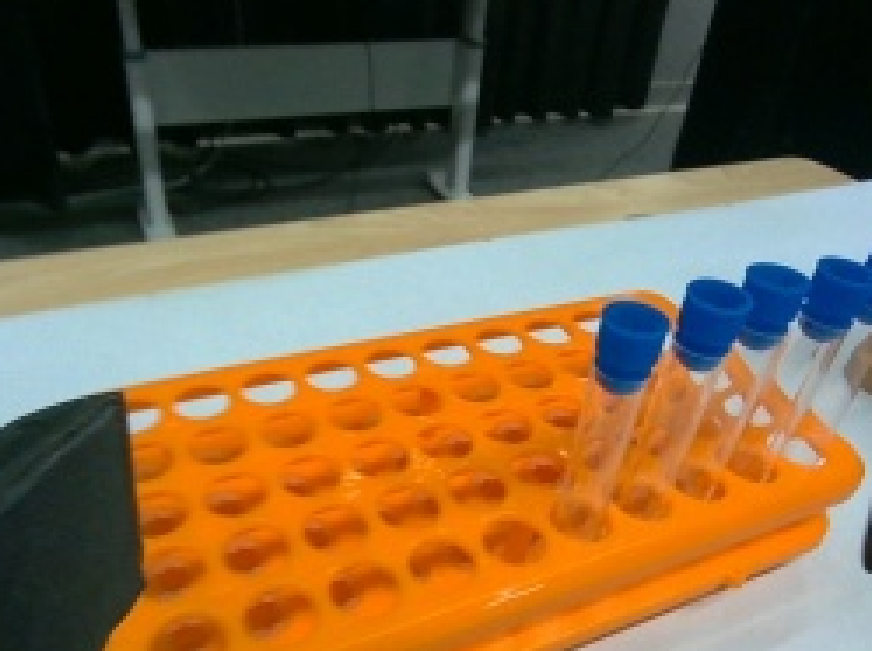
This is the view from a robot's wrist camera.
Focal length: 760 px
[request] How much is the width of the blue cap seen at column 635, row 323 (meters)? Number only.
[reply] 0.015
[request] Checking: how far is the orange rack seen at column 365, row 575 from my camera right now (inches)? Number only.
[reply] 8.0
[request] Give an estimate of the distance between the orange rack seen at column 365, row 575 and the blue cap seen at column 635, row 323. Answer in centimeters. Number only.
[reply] 9.6
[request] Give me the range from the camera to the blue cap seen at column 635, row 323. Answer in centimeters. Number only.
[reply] 17.8
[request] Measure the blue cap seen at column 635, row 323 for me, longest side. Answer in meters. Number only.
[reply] 0.022
